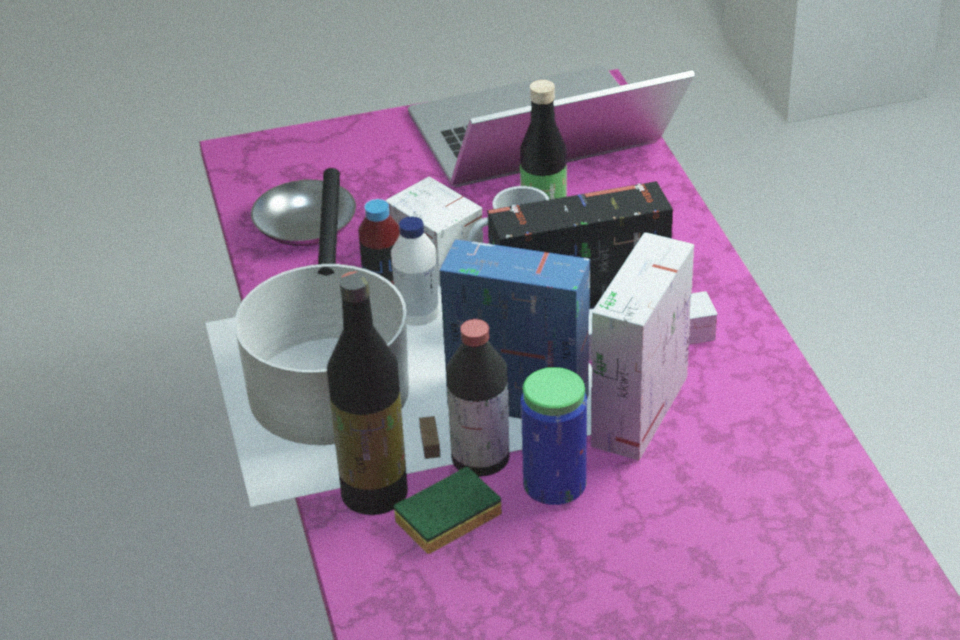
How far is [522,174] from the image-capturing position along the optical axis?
2330 millimetres

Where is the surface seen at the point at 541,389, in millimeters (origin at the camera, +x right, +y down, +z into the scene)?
(66, 75, 1936)

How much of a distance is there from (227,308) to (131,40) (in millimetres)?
1087

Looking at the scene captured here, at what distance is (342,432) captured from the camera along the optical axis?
1941mm

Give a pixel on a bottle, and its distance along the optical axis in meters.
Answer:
(366,408), 1.907 meters

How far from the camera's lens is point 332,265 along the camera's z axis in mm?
2178

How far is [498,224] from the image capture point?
84.90 inches

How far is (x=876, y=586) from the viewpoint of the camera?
6.236 ft

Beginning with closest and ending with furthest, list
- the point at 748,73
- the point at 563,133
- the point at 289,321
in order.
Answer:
the point at 289,321 < the point at 563,133 < the point at 748,73

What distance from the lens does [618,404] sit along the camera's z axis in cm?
202.2

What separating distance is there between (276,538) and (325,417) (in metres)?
0.956

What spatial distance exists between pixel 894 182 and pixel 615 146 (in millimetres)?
1349

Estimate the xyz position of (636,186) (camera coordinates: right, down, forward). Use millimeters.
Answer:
(192, -163, 2208)

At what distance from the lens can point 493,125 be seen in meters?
2.339

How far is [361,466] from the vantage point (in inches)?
77.20

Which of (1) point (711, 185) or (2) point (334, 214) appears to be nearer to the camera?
(2) point (334, 214)

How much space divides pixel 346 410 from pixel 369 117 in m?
0.832

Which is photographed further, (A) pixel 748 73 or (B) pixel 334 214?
(A) pixel 748 73
